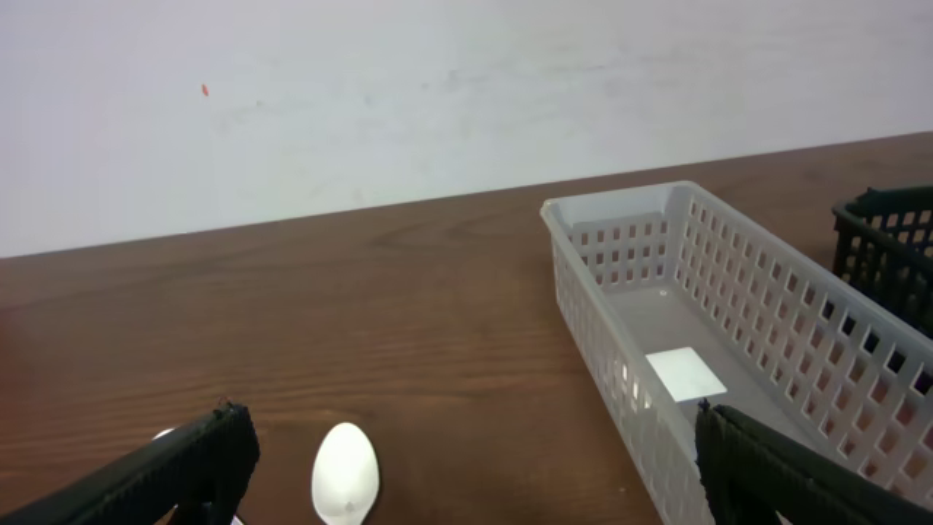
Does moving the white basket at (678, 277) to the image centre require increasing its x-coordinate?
no

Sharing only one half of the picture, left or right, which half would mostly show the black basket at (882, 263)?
right

